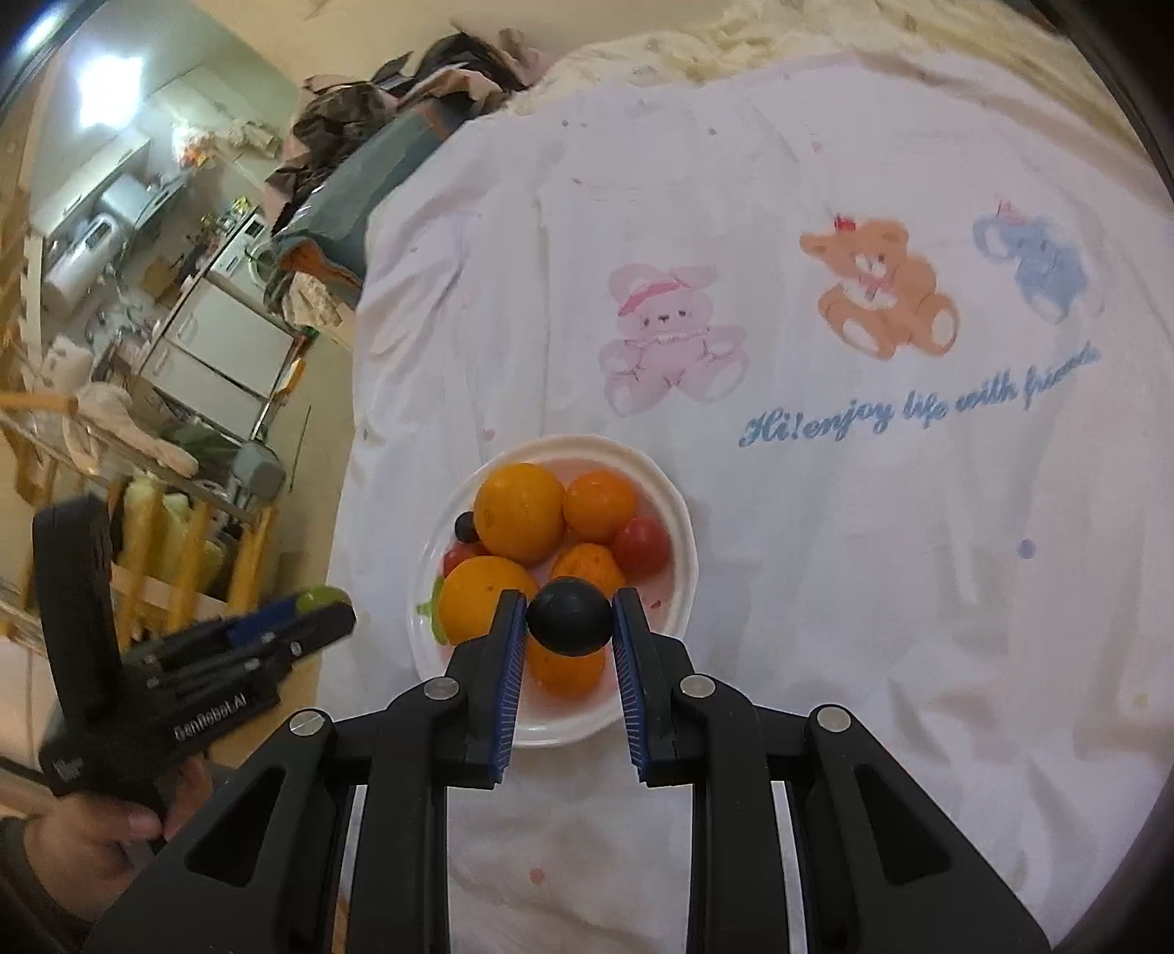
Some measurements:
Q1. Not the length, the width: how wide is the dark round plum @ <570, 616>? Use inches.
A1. 0.9 in.

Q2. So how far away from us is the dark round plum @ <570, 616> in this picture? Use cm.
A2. 11.6 cm.

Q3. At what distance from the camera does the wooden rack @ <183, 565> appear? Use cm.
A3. 114.7 cm.

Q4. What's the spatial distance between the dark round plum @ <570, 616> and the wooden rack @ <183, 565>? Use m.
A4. 1.722 m.

